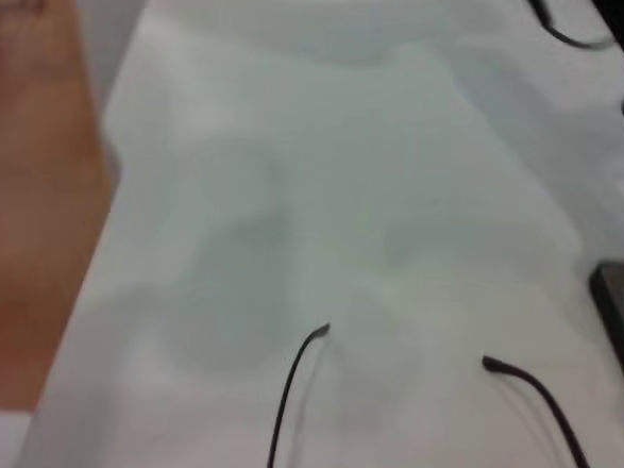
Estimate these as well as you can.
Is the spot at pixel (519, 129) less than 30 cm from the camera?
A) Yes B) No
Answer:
B)
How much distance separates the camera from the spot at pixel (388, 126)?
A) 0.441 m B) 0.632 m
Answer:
A)
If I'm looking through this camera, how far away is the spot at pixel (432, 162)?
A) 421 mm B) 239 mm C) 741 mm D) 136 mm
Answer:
A)
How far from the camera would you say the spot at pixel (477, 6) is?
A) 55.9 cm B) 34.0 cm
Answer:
A)
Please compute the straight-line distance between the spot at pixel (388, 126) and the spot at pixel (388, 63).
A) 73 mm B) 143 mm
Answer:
A)
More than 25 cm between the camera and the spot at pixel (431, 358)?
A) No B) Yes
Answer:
B)
